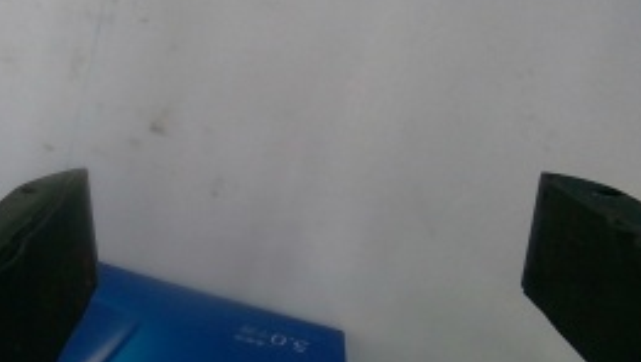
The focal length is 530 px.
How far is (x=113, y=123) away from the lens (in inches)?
9.91

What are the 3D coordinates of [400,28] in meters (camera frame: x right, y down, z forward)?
(0.036, -0.070, 0.246)

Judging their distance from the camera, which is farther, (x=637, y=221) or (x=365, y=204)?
(x=365, y=204)

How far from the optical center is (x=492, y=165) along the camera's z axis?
0.259 metres

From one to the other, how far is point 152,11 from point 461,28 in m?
0.143

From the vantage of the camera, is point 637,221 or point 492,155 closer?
point 637,221

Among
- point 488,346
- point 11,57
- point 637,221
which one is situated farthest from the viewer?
point 488,346

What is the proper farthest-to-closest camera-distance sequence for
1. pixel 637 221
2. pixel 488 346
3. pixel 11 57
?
pixel 488 346 > pixel 11 57 > pixel 637 221

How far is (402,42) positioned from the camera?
0.248m

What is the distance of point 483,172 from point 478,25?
0.068 metres

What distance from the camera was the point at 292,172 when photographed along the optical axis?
0.846ft

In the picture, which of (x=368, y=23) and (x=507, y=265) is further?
(x=507, y=265)

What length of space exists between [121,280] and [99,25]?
0.125 metres

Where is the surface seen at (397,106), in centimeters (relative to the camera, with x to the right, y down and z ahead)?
(3.5, -3.5, 25.3)

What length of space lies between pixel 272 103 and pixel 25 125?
12.6 centimetres

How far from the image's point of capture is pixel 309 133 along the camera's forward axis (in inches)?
10.02

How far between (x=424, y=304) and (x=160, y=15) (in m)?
0.190

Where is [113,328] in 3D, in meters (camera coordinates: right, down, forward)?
(-0.086, 0.062, 0.215)

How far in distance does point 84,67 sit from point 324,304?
167 mm

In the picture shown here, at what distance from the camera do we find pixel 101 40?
0.244 m

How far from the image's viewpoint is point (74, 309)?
0.085 m

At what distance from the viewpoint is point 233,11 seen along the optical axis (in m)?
0.243

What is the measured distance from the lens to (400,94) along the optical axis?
25.2 cm
